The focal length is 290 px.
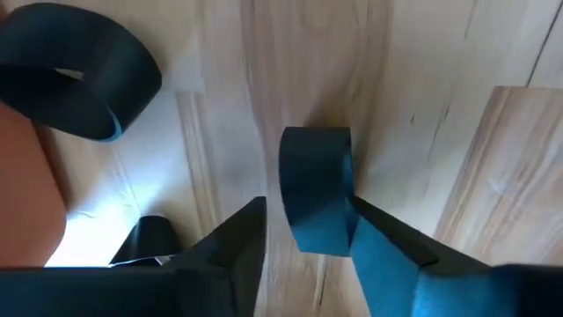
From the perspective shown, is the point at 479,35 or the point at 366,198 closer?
the point at 479,35

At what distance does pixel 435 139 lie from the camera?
3.57 inches

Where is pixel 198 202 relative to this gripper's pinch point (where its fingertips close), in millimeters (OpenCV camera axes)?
(-46, -1, 12)

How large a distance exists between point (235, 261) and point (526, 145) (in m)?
0.09

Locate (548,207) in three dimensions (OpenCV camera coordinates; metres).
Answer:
(0.092, 0.016, 0.098)

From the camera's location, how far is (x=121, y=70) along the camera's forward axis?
0.08 meters

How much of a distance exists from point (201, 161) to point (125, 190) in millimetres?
42

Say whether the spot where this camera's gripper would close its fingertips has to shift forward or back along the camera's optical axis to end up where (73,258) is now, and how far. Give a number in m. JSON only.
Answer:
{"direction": "forward", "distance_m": 0.050}

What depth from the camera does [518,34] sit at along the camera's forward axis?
0.237ft

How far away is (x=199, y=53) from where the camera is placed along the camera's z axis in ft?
0.29

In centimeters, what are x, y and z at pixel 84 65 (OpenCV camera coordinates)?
(-5.4, -2.6, 7.7)

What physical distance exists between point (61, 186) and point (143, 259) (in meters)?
0.05

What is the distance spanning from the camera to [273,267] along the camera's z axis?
13.7 cm

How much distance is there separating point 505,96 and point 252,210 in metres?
0.08

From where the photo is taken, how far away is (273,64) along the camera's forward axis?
8.6 cm

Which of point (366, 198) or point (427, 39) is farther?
point (366, 198)

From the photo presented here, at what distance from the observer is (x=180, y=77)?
0.09 m

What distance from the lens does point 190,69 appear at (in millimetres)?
90

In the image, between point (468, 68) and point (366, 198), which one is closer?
point (468, 68)

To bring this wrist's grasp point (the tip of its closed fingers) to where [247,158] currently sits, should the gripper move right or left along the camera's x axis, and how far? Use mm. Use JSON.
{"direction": "left", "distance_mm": 23}

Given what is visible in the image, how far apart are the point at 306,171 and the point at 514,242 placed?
0.09 metres

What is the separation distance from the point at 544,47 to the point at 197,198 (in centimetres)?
12.2

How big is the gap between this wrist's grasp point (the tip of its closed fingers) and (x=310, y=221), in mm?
18

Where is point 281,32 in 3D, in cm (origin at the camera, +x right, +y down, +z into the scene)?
(0.0, -3.6, 8.0)

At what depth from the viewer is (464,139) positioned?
0.09 meters
